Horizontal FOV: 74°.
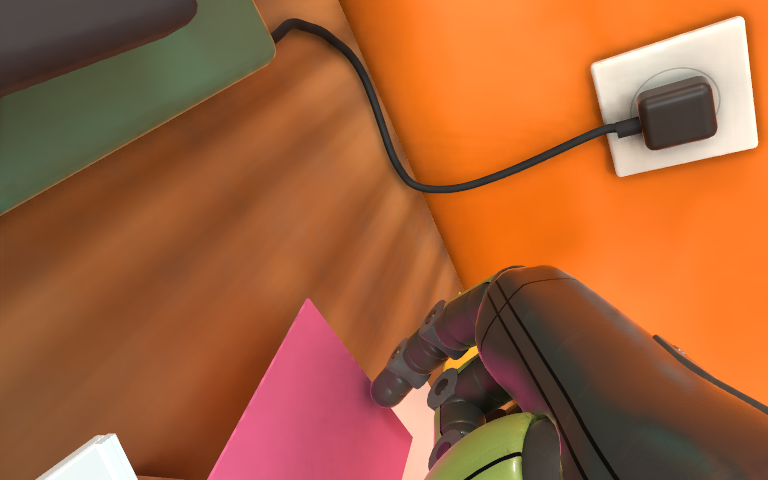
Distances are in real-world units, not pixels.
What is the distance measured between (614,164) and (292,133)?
227mm

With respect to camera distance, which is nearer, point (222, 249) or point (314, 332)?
point (314, 332)

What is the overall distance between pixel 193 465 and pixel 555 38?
320 millimetres

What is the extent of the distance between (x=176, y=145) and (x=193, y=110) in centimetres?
2.2

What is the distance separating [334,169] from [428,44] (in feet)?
0.402

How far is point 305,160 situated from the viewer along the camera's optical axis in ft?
0.977

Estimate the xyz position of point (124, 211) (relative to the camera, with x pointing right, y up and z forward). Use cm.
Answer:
(-9.8, 1.1, 19.3)

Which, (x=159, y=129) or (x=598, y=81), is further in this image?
(x=598, y=81)

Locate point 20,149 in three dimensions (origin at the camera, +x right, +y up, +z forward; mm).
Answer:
(-95, 24, 133)

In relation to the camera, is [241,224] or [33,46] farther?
[241,224]

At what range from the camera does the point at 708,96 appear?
0.975 ft

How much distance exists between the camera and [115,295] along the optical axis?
185mm

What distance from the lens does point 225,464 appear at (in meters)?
0.142

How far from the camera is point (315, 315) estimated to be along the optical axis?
0.187m

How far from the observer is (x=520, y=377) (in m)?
0.107

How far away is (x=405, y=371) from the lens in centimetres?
19.3

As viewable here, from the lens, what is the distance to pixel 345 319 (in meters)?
0.304

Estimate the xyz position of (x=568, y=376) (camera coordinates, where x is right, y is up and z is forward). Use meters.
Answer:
(0.034, -0.025, 0.094)

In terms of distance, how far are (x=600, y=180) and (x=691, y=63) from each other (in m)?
0.097

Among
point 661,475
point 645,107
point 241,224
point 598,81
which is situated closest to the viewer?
point 661,475

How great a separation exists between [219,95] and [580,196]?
274 mm

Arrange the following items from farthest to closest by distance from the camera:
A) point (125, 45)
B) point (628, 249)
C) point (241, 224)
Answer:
point (628, 249), point (241, 224), point (125, 45)

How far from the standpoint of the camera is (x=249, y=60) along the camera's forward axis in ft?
0.715
